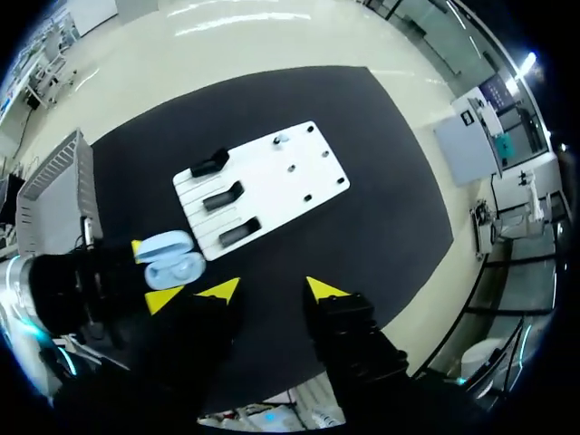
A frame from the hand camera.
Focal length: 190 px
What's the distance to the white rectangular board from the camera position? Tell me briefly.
Around 33.8 cm.

